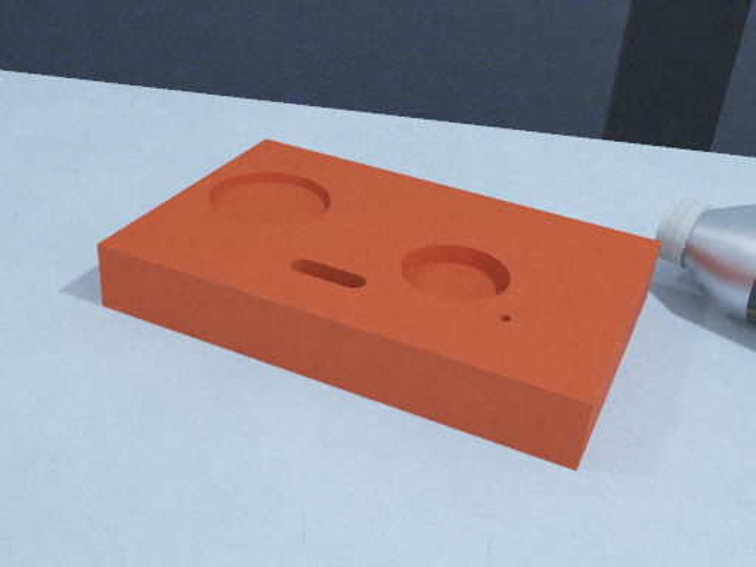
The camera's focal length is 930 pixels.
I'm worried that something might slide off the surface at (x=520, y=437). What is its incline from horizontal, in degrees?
about 90°
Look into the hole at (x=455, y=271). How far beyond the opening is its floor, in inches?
about 0.3 inches
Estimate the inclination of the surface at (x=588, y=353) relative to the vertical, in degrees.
about 90°
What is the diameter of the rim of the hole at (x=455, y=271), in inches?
about 1.7 inches
